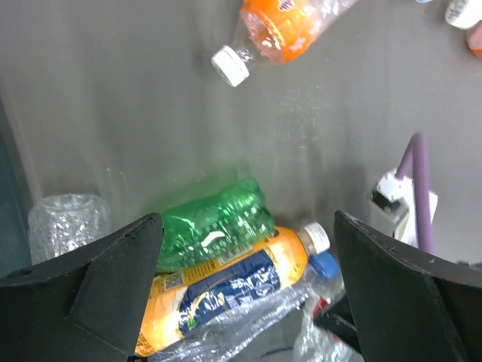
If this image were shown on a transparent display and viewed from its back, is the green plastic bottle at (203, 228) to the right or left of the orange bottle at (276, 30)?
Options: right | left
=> right
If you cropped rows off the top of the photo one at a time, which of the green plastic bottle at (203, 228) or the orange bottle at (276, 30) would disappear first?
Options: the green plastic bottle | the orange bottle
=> the orange bottle
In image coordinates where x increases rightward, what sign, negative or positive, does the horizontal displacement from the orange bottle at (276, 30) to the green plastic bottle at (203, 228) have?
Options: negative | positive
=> negative
